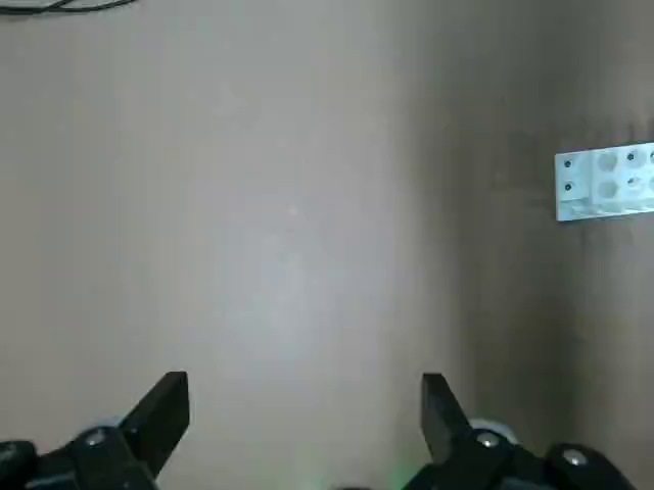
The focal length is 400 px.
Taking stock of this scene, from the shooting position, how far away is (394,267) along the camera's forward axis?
629 mm

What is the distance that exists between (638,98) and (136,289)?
0.823m

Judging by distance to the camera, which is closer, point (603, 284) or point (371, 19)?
point (371, 19)

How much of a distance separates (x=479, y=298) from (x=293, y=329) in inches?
11.99

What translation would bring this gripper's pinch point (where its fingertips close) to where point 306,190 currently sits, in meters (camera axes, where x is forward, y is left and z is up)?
(0.460, 0.027, 0.144)

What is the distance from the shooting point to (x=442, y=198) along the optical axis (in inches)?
23.85

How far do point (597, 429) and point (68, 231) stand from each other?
3.081ft

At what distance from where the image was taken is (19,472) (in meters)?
0.089

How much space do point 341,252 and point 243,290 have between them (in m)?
0.173

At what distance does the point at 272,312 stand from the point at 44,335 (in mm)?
410

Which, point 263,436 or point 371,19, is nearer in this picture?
point 371,19

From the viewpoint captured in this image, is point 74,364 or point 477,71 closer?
point 477,71

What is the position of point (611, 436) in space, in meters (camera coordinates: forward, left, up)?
(0.655, -0.471, -0.310)

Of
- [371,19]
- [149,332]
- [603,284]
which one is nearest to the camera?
[371,19]

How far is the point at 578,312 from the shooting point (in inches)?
24.56

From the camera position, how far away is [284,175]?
2.016ft

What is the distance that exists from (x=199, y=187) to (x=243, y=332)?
9.78 inches

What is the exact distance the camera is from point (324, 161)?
0.607m

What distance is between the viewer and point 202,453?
711mm

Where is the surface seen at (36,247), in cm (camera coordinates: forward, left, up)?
(66.2, 49.3, 0.5)

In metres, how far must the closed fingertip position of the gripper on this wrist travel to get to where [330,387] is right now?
0.547

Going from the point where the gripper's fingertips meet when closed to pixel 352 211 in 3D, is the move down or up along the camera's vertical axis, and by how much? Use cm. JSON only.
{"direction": "up", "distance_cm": 11.1}

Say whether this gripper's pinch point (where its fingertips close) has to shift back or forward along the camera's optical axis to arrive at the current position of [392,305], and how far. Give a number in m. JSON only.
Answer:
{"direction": "forward", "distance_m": 0.484}

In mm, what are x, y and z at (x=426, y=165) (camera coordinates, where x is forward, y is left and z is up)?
(599, -148, 128)

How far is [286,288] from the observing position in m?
0.646

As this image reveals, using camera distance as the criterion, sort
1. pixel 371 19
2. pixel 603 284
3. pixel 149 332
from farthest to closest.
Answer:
1. pixel 149 332
2. pixel 603 284
3. pixel 371 19

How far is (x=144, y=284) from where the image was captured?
66.1 cm
